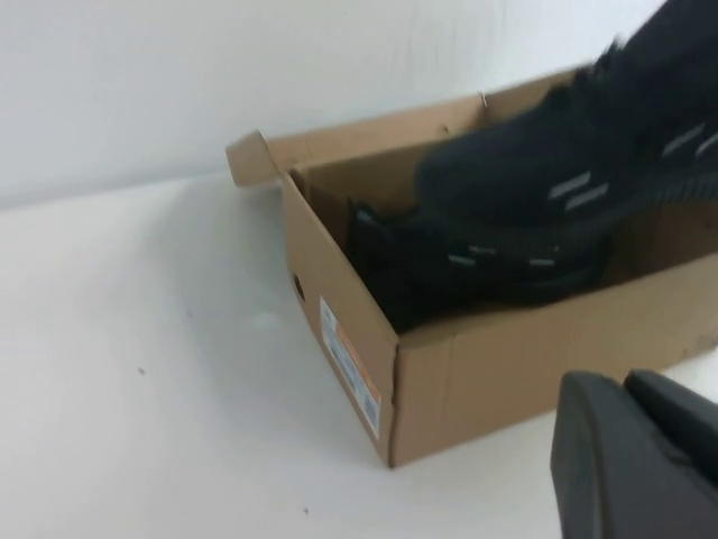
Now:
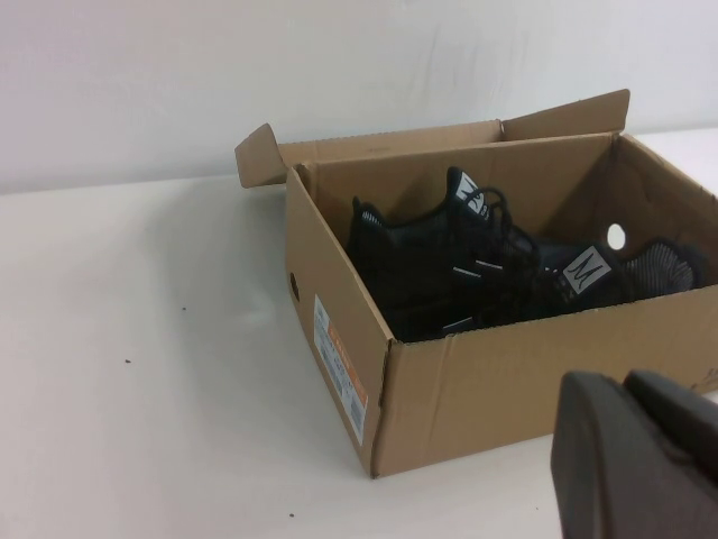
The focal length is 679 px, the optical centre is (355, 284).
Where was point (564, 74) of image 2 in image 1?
[545, 41]
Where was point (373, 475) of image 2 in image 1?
[390, 465]
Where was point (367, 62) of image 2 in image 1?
[348, 48]
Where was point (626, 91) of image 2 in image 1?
hidden
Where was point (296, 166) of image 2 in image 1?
[289, 171]
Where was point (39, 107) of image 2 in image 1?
[28, 125]
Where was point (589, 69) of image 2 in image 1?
[569, 33]
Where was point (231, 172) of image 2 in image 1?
[223, 168]
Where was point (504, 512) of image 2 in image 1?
[517, 490]
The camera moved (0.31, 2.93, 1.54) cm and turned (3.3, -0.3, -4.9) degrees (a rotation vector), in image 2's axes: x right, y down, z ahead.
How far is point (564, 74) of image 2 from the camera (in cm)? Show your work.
Match in image 1: (545, 41)
Lens distortion: small
Corrected for the turn = (545, 41) rotated by (-3.3, 0.3, 4.9) degrees = (563, 101)
Parallax in y = 101 - 74 = 27 px
Pixels from centre = 101 - 284 = -183 px
Depth = (focal length · move down - pixels from centre · move ahead) / parallax = (679 · 2.93 - (-183) · 1.54) / 27 = (1989.47 - (-281.82)) / 27 = 2271.29 / 27 = 84.1 cm
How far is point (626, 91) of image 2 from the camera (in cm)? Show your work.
Match in image 1: hidden, so can't triangulate
Estimated depth ≈ 63.8 cm
